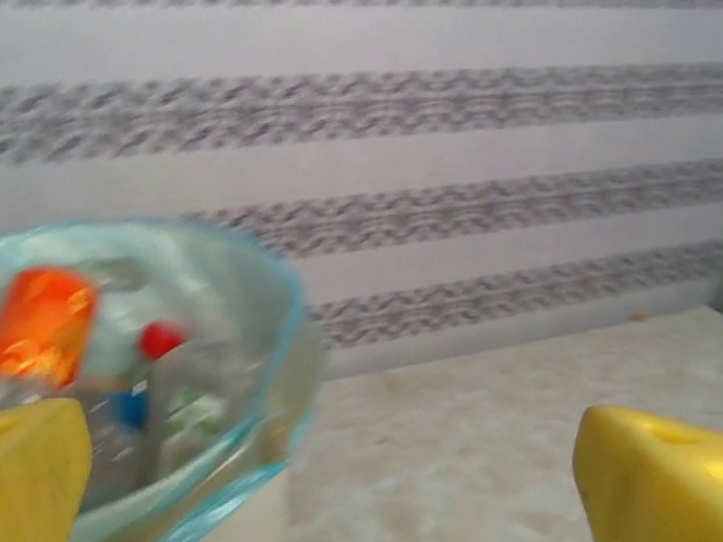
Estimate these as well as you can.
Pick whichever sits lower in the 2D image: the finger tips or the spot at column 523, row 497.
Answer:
The spot at column 523, row 497 is lower in the 2D image.
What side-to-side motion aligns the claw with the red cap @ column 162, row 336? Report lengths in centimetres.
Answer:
Maybe 12.1 cm to the left.
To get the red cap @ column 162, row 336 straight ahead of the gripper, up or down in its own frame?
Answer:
It's down in the gripper's frame.
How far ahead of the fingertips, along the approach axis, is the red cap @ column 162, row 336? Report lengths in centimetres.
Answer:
27.3 cm or so.
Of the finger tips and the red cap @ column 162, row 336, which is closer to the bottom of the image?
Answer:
The finger tips are closer to the bottom edge than the red cap @ column 162, row 336.
